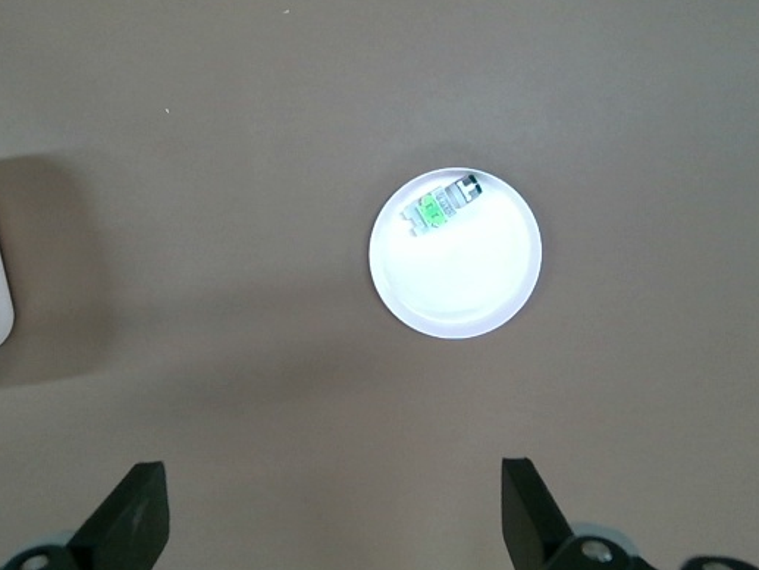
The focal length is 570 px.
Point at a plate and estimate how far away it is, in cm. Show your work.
Position in the image: (454, 282)
Edge pixels: (369, 253), (540, 253)
Size in the image = 540 - 369 = 171 px
Physical size ≈ 18.5 cm
Depth = focal length × physical size / size in the image = 570 × 18.5 / 171 = 61.7 cm
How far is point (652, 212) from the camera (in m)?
0.614
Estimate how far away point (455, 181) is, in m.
0.598
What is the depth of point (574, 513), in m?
0.662
